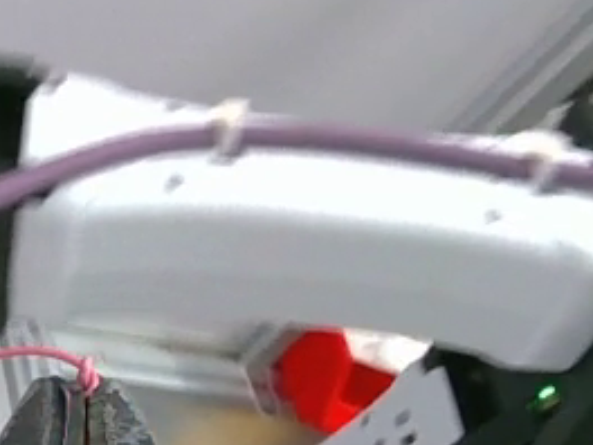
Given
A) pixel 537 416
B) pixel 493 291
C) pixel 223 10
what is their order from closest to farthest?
pixel 493 291 → pixel 537 416 → pixel 223 10

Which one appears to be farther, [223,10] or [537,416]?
[223,10]

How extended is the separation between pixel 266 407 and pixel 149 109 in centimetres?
63.1

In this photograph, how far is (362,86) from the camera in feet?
2.25

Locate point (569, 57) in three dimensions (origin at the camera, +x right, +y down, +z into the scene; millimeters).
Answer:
(177, -109, 709)

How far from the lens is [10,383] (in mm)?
707

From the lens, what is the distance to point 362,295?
10.83 inches

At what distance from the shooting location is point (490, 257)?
0.27 meters

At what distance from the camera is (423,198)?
10.38 inches

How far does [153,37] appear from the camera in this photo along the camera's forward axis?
0.59 meters

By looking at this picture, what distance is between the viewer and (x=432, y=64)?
700 mm

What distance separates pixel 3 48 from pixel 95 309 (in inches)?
12.88

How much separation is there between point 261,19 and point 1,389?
32.8 cm

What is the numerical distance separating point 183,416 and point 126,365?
0.208 feet

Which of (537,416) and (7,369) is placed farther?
(7,369)

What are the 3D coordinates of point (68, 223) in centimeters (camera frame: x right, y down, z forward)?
(-6.1, 0.0, 25.2)

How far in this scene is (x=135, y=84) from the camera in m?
0.61
